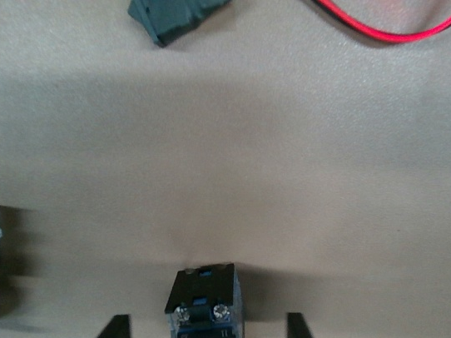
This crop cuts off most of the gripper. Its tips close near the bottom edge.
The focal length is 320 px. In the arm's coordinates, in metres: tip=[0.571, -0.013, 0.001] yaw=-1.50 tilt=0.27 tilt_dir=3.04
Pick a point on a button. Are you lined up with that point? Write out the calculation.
Button: at (204, 320)
Spot straight below the gripper: (209, 325)
Offset right in the image ≈ 0.002 m
Offset up in the image ≈ 0.022 m
Image right, in the arm's axes = (cos(yaw), sin(yaw)) = (cos(-1.50), sin(-1.50)) = (0.071, -0.997)
Image up, in the arm's axes = (-sin(yaw), cos(yaw)) = (0.997, 0.071)
Move = offset right × image right + offset up × image up = 0.002 × (0.071, -0.997) + 0.022 × (0.997, 0.071) = (0.022, 0.000) m
Goal = tip + move = (0.571, -0.013) + (0.022, 0.000) = (0.593, -0.013) m
Distance to move = √(0.022² + 0.000²) = 0.022 m
Lined up (within 0.02 m)? 0.022 ≥ 0.02, so no
